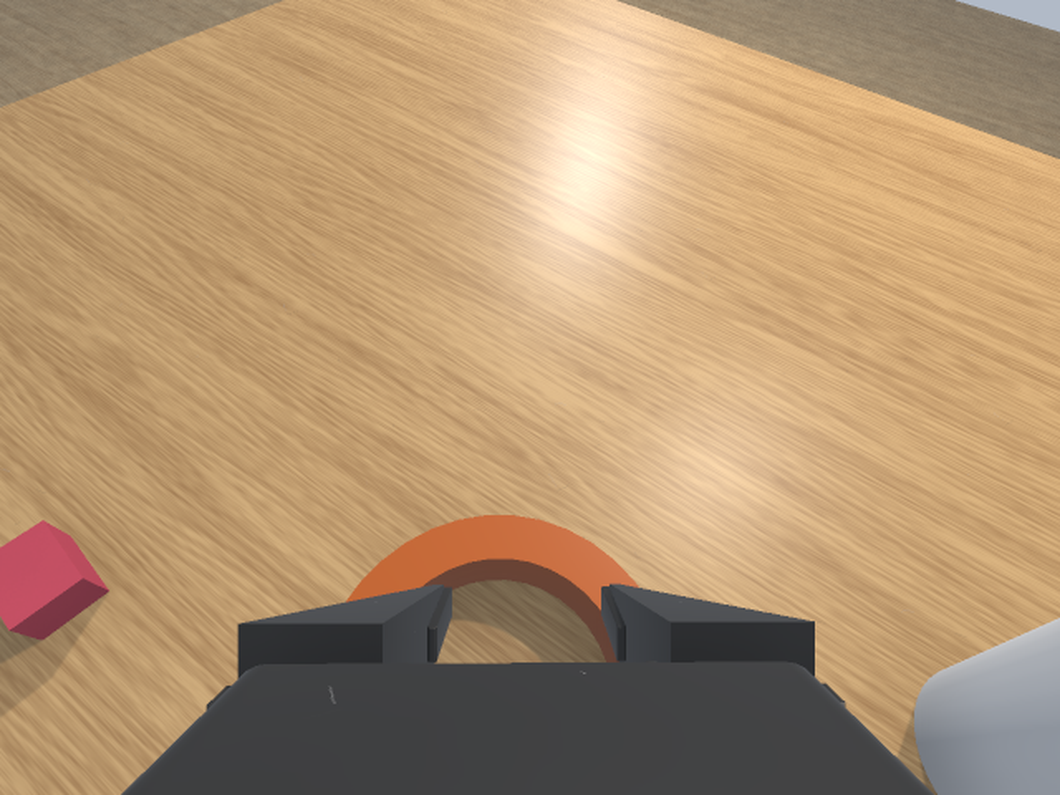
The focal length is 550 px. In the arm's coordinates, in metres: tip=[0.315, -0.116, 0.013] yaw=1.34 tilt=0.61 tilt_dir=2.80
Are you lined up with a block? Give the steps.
Block: pixel (45, 582)
Going straight down, the gripper lands at: (514, 642)
Gap right in the picture ≈ -0.147 m
Gap up in the picture ≈ 0.013 m
Picture right, in the arm's axes = (cos(yaw), sin(yaw)) = (cos(1.34), sin(1.34)) = (0.229, 0.973)
Picture up, in the arm's axes = (-sin(yaw), cos(yaw)) = (-0.973, 0.229)
Move = gap right × picture right + gap up × picture up = -0.147 × (0.229, 0.973) + 0.013 × (-0.973, 0.229) = (-0.046, -0.140) m
New position = tip + move = (0.315, -0.116) + (-0.046, -0.140) = (0.269, -0.256) m
Distance to move = √((-0.046)² + (-0.140)²) = 0.147 m
Lined up (within 0.02 m)? 0.147 ≥ 0.02, so no
